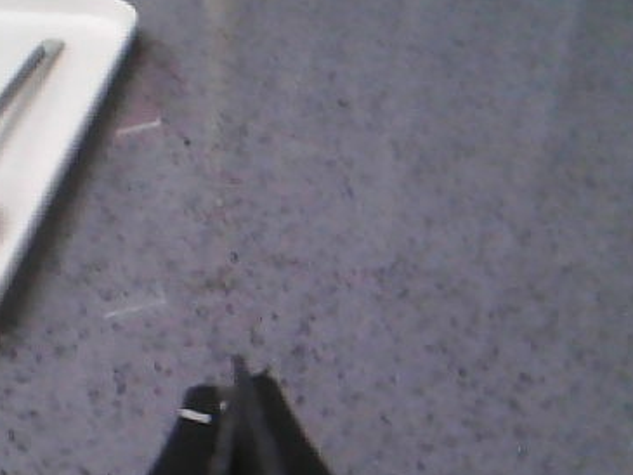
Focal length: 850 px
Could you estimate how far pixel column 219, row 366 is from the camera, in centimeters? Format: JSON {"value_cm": 21.8}
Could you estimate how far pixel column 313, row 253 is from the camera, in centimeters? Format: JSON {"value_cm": 26.2}
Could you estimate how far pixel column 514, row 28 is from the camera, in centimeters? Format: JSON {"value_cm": 43.4}
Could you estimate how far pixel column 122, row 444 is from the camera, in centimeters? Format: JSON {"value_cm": 19.4}
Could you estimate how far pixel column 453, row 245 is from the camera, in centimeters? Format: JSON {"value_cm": 27.2}
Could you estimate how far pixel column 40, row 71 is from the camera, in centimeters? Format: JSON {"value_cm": 35.4}
